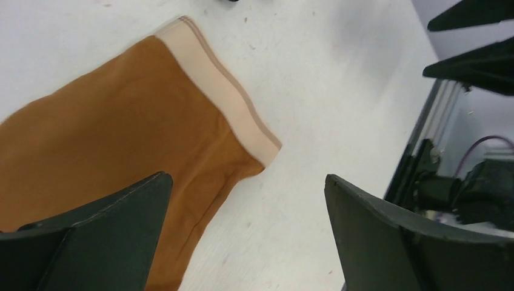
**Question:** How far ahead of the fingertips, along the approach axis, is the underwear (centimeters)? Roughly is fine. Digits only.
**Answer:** 9

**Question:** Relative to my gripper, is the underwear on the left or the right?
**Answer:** left

